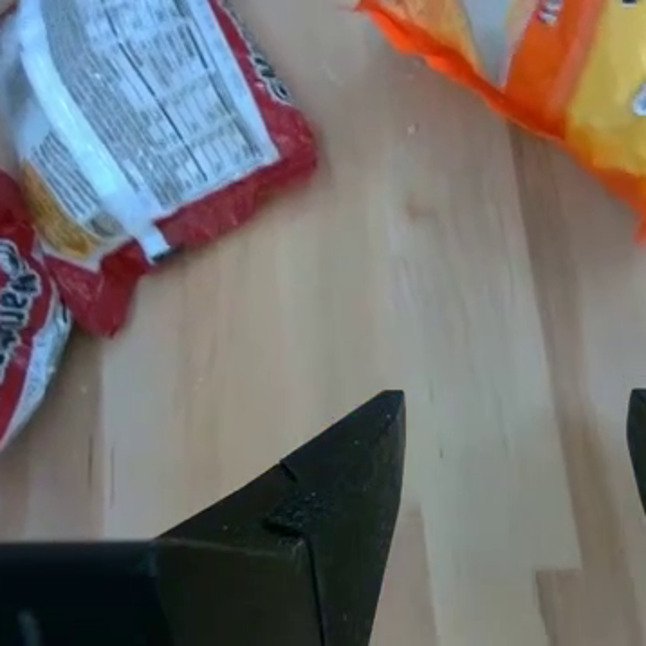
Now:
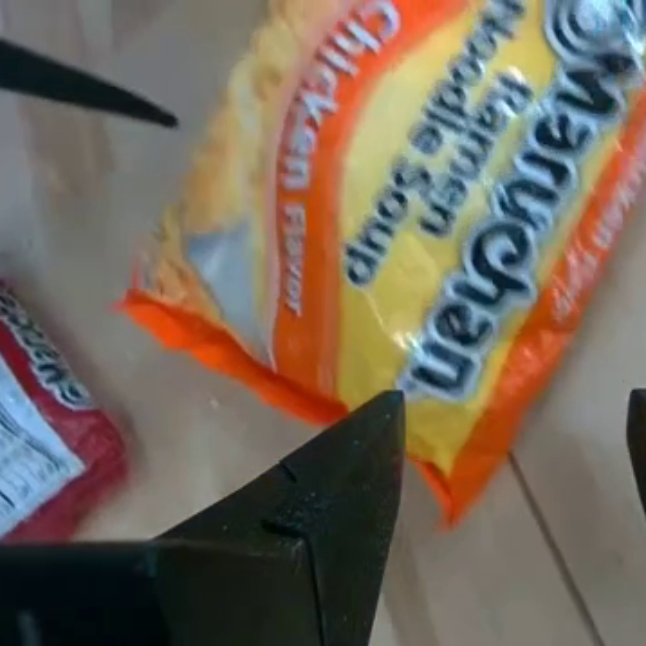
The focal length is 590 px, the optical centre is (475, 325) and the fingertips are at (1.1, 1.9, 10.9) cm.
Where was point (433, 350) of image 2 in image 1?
out of view
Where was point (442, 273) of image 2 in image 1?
out of view
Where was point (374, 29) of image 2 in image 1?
out of view
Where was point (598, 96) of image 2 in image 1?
out of view
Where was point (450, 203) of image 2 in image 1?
out of view
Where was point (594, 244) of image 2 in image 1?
out of view
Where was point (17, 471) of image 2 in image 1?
[216, 148]
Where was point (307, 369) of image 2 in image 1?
[539, 87]
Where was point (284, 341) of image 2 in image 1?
[523, 55]
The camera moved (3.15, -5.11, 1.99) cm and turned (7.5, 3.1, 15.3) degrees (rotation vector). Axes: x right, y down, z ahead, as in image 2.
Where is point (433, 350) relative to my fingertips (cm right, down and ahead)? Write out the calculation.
Match in image 1: out of view, so can't triangulate
Estimated depth: about 11.8 cm
Right of the camera = (x - centre x) * depth / focal length = (433 - 475) * 11.8 / 590 = -0.8 cm
Down from the camera = (y - centre y) * depth / focal length = (350 - 325) * 11.8 / 590 = 0.5 cm
From the fingertips = (right, down, depth) - fingertips = (-0.8, 0.5, 11.8) - (1.1, 1.9, 10.9) = (-1.9, -1.4, 0.9) cm
Is that point where the fingertips would close? maybe
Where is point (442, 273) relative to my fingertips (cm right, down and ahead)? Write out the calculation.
Match in image 1: out of view, so can't triangulate
Estimated depth: about 12.0 cm
Right of the camera = (x - centre x) * depth / focal length = (442 - 475) * 12.0 / 590 = -0.7 cm
Down from the camera = (y - centre y) * depth / focal length = (273 - 325) * 12.0 / 590 = -1.1 cm
From the fingertips = (right, down, depth) - fingertips = (-0.7, -1.1, 12.0) - (1.1, 1.9, 10.9) = (-1.8, -3.0, 1.1) cm
Is that point where the fingertips would close? no
